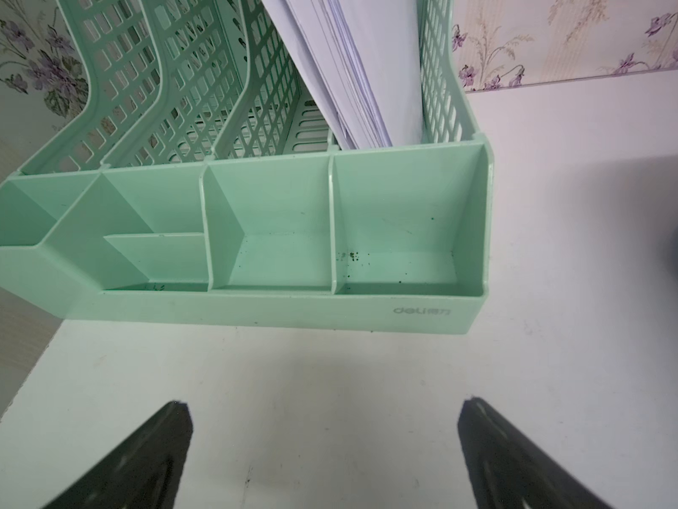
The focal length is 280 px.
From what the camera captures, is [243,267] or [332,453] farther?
[243,267]

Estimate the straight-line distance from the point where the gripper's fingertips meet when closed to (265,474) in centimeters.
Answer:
9.6

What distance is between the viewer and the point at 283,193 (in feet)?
0.618

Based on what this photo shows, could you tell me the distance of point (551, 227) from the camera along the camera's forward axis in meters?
0.229

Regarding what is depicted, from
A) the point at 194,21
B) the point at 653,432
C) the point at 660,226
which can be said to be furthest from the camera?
the point at 194,21

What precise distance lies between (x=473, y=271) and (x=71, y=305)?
0.286 metres

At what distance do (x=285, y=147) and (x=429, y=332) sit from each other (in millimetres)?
247

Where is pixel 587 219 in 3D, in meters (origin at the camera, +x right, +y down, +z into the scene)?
(0.191, -0.026, 0.230)

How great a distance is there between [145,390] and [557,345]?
10.51 inches

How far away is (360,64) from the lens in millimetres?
173

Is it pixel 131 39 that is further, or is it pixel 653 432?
pixel 131 39

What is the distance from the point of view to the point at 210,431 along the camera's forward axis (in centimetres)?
17.2

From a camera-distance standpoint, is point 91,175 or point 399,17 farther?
point 399,17

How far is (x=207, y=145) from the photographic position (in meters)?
0.314

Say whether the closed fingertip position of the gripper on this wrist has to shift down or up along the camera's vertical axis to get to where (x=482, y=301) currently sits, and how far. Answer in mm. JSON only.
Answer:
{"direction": "up", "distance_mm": 26}

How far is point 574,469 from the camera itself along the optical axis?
14.5 centimetres

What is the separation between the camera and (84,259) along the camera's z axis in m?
0.175

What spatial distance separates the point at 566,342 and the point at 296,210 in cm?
18.5

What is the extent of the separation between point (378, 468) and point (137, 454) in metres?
0.125

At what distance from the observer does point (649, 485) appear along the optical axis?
0.458 feet

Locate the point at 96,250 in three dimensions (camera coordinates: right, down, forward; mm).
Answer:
(-162, -2, 183)

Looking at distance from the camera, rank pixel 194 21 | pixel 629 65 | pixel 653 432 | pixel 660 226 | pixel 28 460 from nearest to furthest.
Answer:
1. pixel 653 432
2. pixel 28 460
3. pixel 660 226
4. pixel 194 21
5. pixel 629 65

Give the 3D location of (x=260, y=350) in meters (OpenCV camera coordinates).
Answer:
(-0.056, 0.063, 0.198)

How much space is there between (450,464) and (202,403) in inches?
5.87

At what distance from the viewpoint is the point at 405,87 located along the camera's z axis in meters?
0.256

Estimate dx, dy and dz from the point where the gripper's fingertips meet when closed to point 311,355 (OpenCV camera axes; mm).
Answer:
(-14, 14, 96)

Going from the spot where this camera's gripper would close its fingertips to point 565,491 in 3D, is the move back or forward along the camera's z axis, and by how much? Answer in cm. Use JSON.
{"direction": "back", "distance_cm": 3.4}
